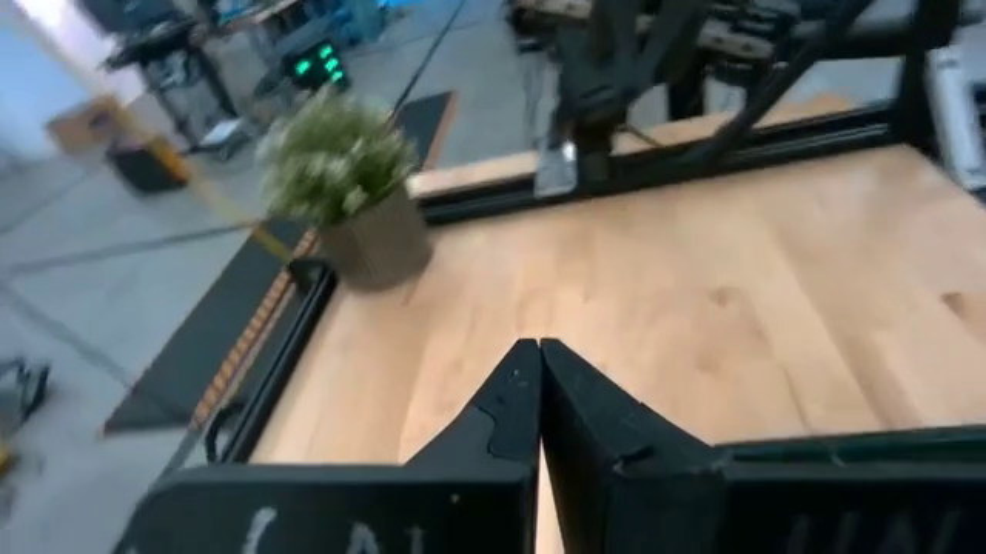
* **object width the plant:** 0.166 meters.
